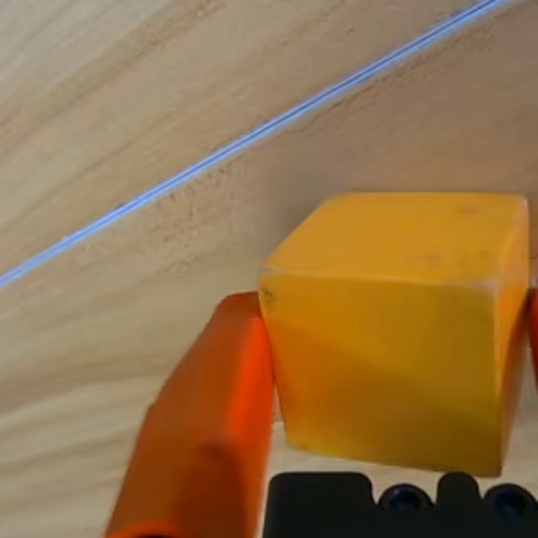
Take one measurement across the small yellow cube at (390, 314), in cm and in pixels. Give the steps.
Real span ≈ 5.2 cm
Edge pixels: (374, 462), (404, 192)
Span in the image = √((404 - 374)² + (462 - 192)²) = 272 px
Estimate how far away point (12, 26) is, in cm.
15.7
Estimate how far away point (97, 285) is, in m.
0.186
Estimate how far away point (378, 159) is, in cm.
14.5
